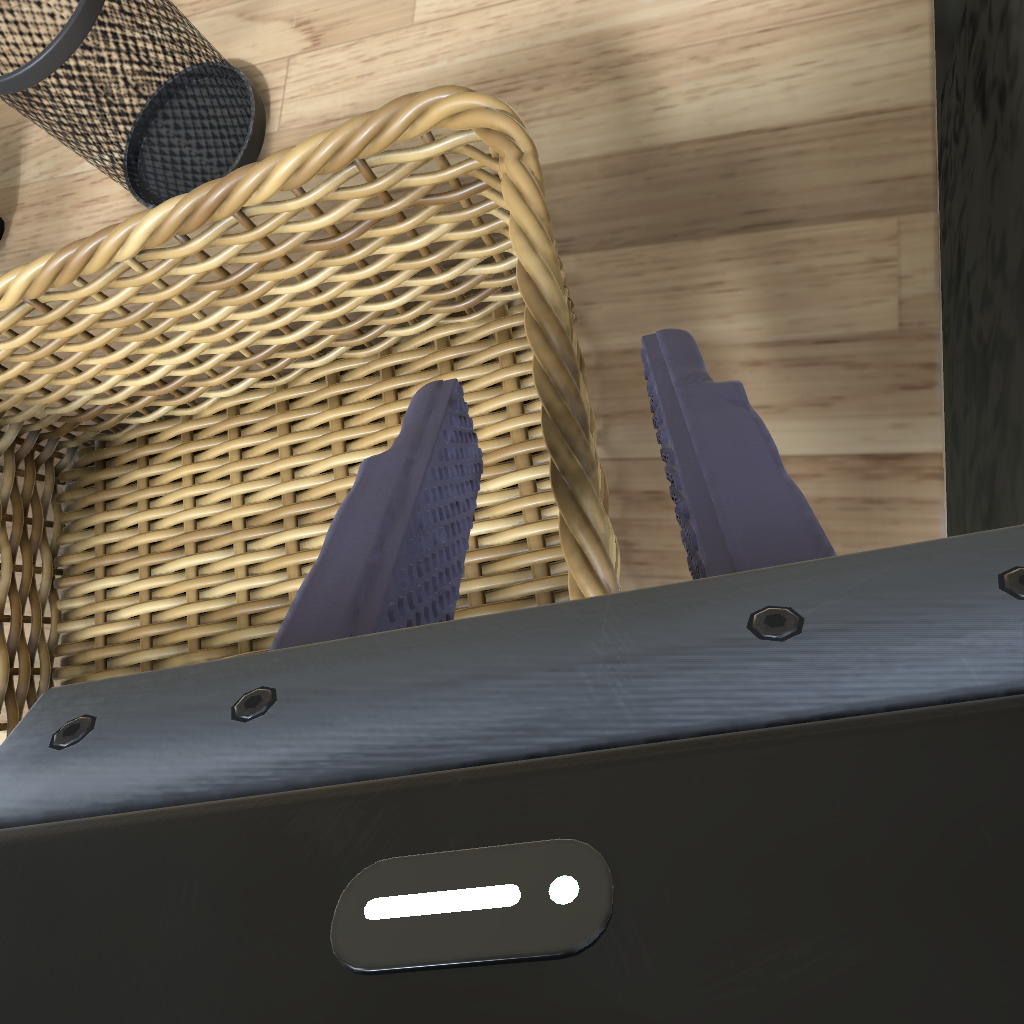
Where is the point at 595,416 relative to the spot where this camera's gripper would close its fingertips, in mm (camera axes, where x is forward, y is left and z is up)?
(100, -20, 9)

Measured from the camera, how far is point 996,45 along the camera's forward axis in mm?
357

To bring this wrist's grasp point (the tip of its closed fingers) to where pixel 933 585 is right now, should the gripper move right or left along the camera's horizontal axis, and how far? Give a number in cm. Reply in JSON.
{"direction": "right", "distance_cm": 2.5}

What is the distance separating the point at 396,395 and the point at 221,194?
100 mm

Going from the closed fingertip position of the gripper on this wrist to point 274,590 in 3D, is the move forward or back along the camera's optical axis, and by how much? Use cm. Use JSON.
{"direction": "forward", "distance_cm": 12.7}

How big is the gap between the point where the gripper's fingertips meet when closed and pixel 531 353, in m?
0.114

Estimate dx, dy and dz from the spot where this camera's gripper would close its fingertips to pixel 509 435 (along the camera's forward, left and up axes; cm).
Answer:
(10.8, 1.2, 0.3)

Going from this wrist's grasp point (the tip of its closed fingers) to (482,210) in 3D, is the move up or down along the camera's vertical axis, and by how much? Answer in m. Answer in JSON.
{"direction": "up", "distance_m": 0.073}

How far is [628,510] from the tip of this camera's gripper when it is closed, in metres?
0.097

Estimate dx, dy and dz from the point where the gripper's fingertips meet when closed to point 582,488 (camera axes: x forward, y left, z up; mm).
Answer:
(-8, -5, -21)

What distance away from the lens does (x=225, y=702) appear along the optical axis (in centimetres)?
7.7

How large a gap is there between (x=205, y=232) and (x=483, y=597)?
0.512 ft

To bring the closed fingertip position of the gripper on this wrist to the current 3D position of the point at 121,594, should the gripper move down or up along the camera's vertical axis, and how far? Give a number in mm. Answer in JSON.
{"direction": "down", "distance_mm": 63}

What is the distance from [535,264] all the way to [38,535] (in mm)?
285

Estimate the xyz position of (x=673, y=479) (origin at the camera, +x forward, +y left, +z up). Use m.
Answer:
(0.125, -0.026, 0.005)

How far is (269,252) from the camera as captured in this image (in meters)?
0.261

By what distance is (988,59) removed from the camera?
373 millimetres

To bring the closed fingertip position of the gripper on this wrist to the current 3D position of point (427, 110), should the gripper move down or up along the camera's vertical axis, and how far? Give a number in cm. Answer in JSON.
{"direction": "up", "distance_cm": 8.7}

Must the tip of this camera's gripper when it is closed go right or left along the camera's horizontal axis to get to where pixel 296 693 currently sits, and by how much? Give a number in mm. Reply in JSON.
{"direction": "left", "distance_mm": 32}

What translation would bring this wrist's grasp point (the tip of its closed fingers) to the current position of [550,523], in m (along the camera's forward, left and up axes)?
(0.090, -0.003, -0.030)
